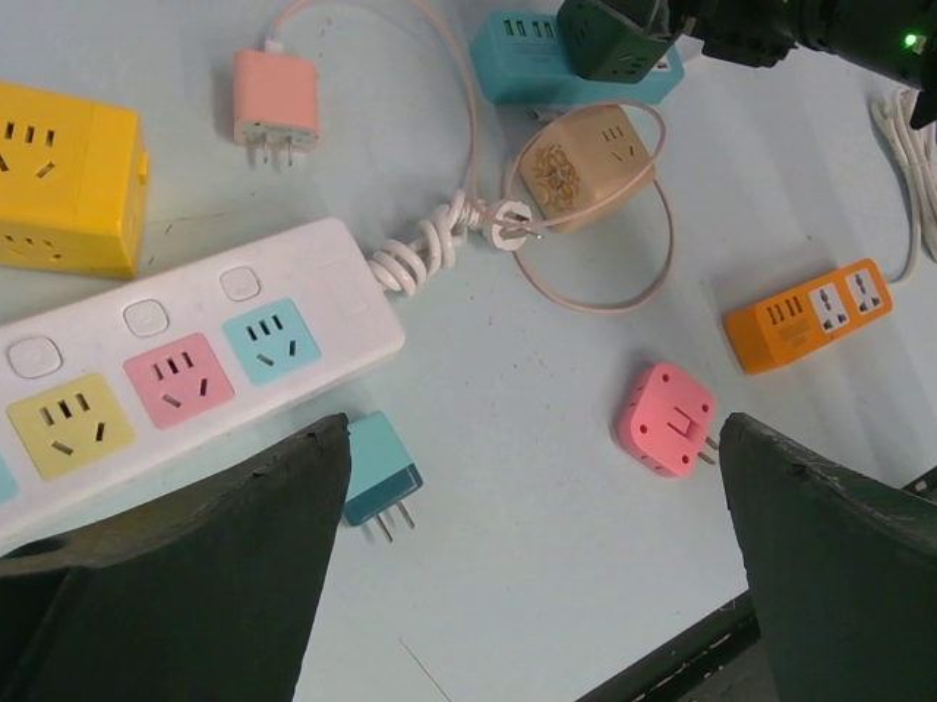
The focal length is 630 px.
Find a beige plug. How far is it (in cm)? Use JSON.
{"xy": [584, 157], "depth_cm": 37.4}
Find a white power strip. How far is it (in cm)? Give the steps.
Position in the image: (76, 395)
Edges: (89, 301), (166, 462)
Apparent span = sqrt((166 - 89)^2 + (462 - 301)^2) = 178 px
Real span ≈ 7.6 cm
Distance from the camera = focal length * real span / apparent span = 630 * 7.6 / 178 = 26.9 cm
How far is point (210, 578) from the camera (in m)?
0.086
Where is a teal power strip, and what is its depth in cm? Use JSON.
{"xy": [524, 72], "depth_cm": 40.4}
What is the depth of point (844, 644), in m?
0.089
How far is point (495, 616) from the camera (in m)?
0.339
